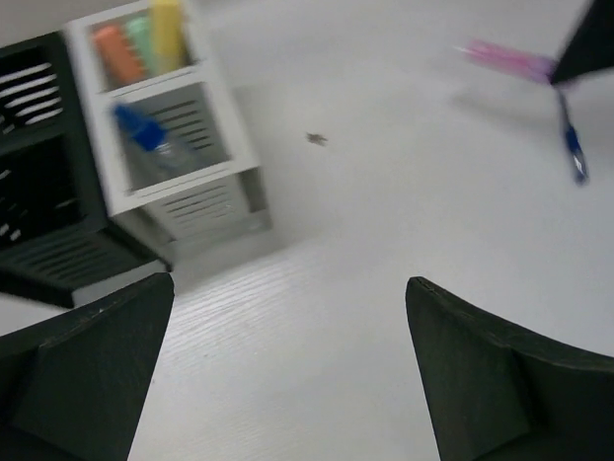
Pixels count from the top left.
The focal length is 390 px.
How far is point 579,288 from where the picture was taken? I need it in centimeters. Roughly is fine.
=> 37
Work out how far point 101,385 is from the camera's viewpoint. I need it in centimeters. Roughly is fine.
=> 10
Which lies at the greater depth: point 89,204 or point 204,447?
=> point 204,447
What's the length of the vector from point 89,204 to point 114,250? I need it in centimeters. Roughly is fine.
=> 6
